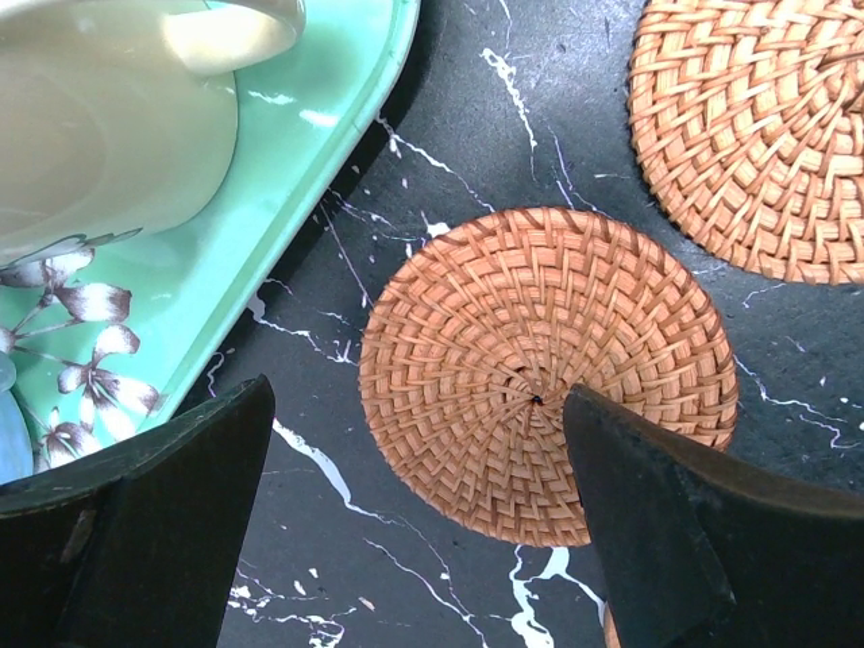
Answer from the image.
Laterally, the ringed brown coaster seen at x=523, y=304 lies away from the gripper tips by 28 mm right.
